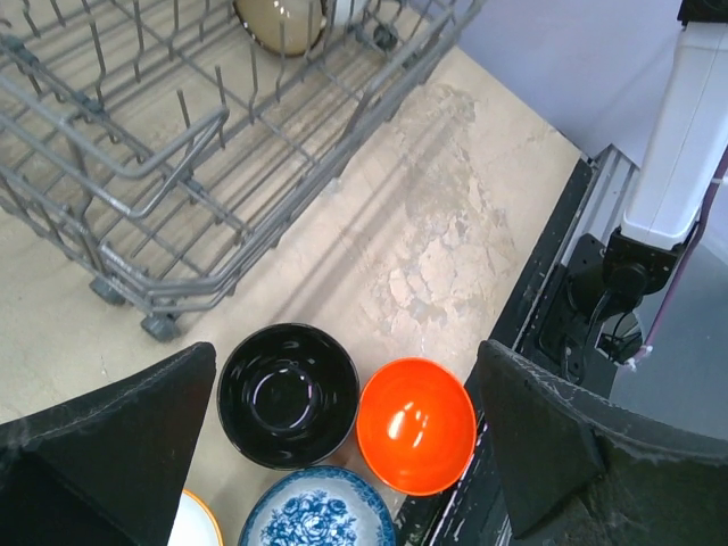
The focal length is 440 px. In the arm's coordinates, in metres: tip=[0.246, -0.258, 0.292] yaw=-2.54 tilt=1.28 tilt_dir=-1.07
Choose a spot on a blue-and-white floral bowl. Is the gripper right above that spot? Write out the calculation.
Blue-and-white floral bowl: pixel (320, 505)
Where the gripper would land: (261, 427)
Error right in the image ≈ 0.056 m
Error up in the image ≈ -0.059 m
Image right, in the arm's axes = (cos(yaw), sin(yaw)) = (cos(-2.54), sin(-2.54)) = (-0.824, -0.566)
Image up, in the arm's axes = (-sin(yaw), cos(yaw)) = (0.566, -0.824)
Move = error right × image right + error up × image up = 0.056 × (-0.824, -0.566) + (-0.059) × (0.566, -0.824) = (-0.080, 0.017) m
Target = tip + move = (0.246, -0.258) + (-0.080, 0.017) = (0.166, -0.241) m
Length of the move = √((-0.080)² + 0.017²) = 0.082 m
Lined up (within 0.02 m)? 0.082 ≥ 0.02, so no
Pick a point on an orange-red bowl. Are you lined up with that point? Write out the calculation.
Orange-red bowl: pixel (415, 421)
Where the gripper would land: (261, 427)
Error right in the image ≈ 0.140 m
Error up in the image ≈ 0.011 m
Image right, in the arm's axes = (cos(yaw), sin(yaw)) = (cos(-2.54), sin(-2.54)) = (-0.824, -0.566)
Image up, in the arm's axes = (-sin(yaw), cos(yaw)) = (0.566, -0.824)
Move = error right × image right + error up × image up = 0.140 × (-0.824, -0.566) + 0.011 × (0.566, -0.824) = (-0.109, -0.088) m
Target = tip + move = (0.246, -0.258) + (-0.109, -0.088) = (0.137, -0.346) m
Length of the move = √((-0.109)² + (-0.088)²) = 0.140 m
Lined up (within 0.02 m)? 0.140 ≥ 0.02, so no
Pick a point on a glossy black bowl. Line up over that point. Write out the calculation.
Glossy black bowl: pixel (289, 380)
Where the gripper would land: (261, 427)
Error right in the image ≈ 0.021 m
Error up in the image ≈ 0.041 m
Image right, in the arm's axes = (cos(yaw), sin(yaw)) = (cos(-2.54), sin(-2.54)) = (-0.824, -0.566)
Image up, in the arm's axes = (-sin(yaw), cos(yaw)) = (0.566, -0.824)
Move = error right × image right + error up × image up = 0.021 × (-0.824, -0.566) + 0.041 × (0.566, -0.824) = (0.006, -0.046) m
Target = tip + move = (0.246, -0.258) + (0.006, -0.046) = (0.252, -0.304) m
Length of the move = √(0.006² + (-0.046)²) = 0.046 m
Already lined up (within 0.02 m)? 0.046 ≥ 0.02, so no
